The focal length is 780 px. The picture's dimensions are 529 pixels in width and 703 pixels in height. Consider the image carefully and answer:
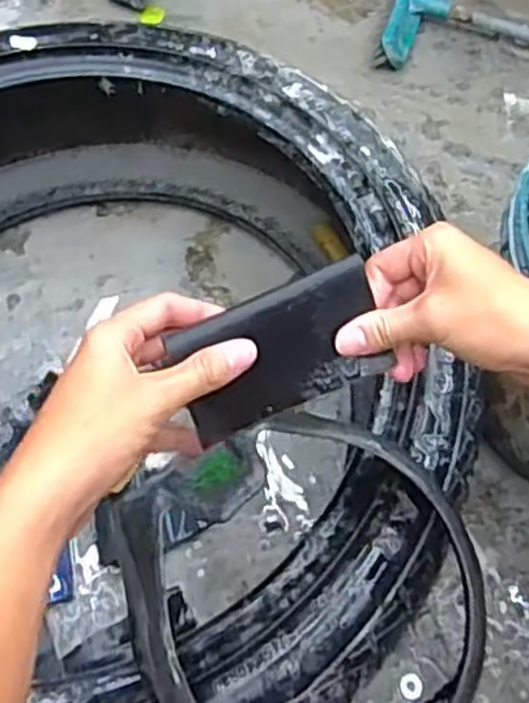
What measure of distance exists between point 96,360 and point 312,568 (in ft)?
0.837

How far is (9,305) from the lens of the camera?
3.027 feet

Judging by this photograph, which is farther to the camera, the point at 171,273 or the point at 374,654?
the point at 171,273

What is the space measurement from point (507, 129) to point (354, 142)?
1.395 ft

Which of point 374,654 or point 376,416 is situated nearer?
point 374,654

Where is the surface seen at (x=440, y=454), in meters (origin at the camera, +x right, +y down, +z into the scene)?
(0.132, 0.072, 0.599)

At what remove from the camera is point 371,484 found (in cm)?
59.0

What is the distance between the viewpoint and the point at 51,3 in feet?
3.656

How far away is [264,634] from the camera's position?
0.552m

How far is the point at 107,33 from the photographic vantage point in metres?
0.755

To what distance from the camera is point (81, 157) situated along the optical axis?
3.142ft

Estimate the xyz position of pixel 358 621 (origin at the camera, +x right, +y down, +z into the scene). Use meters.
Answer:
(0.064, 0.170, 0.556)

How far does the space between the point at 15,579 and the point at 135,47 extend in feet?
1.862

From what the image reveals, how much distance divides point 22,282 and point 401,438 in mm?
530

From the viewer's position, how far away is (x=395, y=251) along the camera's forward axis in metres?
0.427

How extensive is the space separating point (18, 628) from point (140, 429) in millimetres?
89

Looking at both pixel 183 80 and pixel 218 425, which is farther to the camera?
pixel 183 80

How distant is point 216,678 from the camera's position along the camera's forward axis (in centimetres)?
53.9

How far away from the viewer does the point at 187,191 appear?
937 mm

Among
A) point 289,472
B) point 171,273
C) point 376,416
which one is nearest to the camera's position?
point 376,416

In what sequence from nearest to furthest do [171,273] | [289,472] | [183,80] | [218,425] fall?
[218,425]
[183,80]
[289,472]
[171,273]

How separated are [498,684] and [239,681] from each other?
340 mm

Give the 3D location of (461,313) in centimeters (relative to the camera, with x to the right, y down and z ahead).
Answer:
(10.0, -2.0, 39.2)
